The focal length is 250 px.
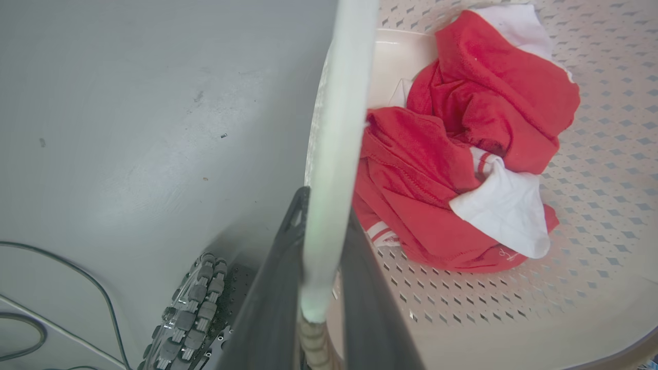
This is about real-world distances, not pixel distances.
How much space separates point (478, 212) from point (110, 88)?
1.474 ft

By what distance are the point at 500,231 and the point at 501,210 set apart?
0.019 m

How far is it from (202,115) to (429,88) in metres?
0.271

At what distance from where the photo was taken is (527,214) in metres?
0.220

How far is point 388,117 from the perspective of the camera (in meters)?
0.233

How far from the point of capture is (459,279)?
24.8 cm

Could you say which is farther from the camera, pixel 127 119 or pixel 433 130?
pixel 127 119

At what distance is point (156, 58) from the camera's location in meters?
0.322

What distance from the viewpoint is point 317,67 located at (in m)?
0.378

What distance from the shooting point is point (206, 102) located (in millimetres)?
317

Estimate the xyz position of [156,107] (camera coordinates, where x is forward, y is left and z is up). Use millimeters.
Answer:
(317, 219, 90)

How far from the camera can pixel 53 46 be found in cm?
33.3

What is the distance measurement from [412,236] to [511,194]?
95 millimetres

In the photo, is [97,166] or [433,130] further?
[97,166]

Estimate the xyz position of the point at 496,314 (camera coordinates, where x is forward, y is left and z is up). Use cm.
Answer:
(22.7, -15.8, -12.8)

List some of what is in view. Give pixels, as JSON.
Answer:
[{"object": "white side handle", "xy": [339, 102]}]

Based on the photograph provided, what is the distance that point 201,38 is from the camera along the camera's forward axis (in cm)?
32.0
